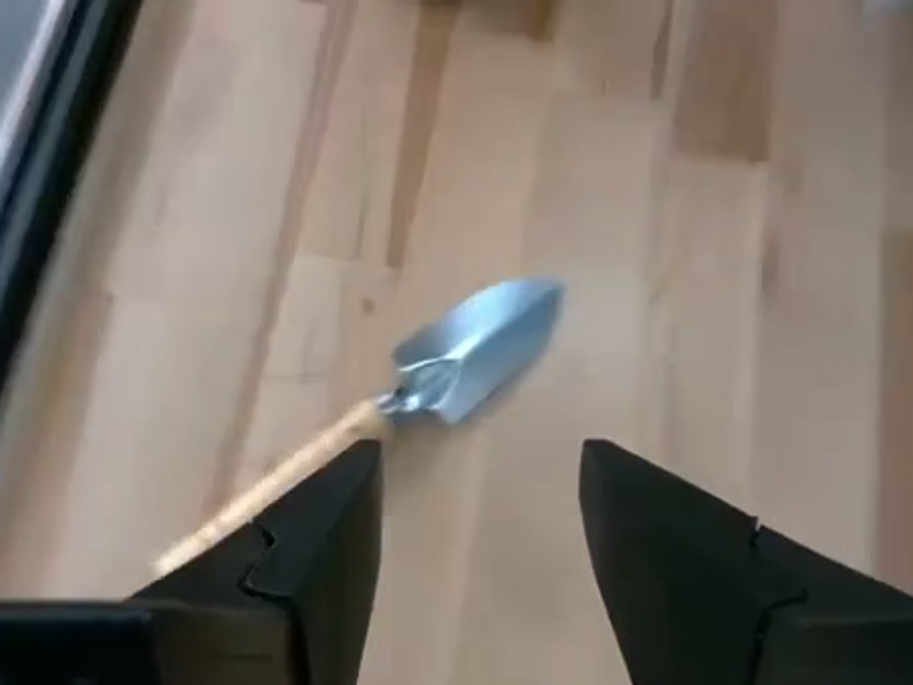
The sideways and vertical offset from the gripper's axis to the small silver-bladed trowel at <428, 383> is 1.1 centimeters to the left and 3.1 centimeters down.
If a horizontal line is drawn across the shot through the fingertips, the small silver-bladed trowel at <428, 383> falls above it.
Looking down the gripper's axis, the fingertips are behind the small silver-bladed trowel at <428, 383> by 12.6 centimeters.
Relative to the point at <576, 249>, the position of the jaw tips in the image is lower.
